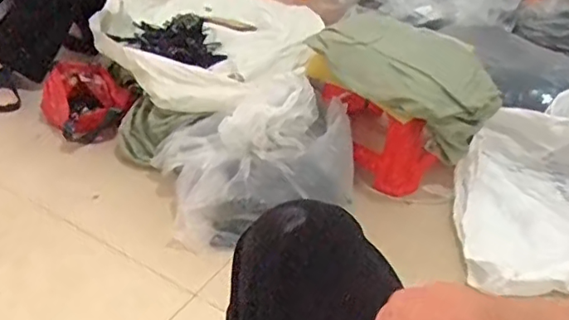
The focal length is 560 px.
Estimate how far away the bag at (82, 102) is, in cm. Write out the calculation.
Endpoints: (52, 68), (117, 124)
Real span ≈ 20.6 cm
Span in pixels = sqrt((117 - 52)^2 + (124 - 68)^2) = 86 px
Distance = focal length * real span / span in pixels = 560 * 20.6 / 86 = 134.1 cm
